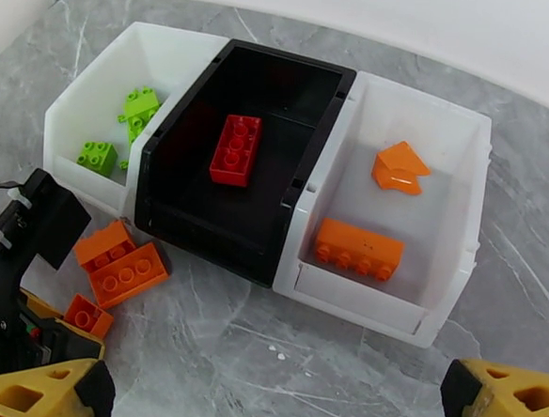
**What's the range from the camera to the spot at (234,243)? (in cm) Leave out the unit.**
27.6

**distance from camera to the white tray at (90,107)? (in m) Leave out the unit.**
0.347

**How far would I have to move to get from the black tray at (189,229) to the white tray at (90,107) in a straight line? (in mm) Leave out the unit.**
175

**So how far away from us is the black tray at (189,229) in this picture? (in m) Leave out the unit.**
0.286

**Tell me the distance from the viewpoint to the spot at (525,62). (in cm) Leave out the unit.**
39.1

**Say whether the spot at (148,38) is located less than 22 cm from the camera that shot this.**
no

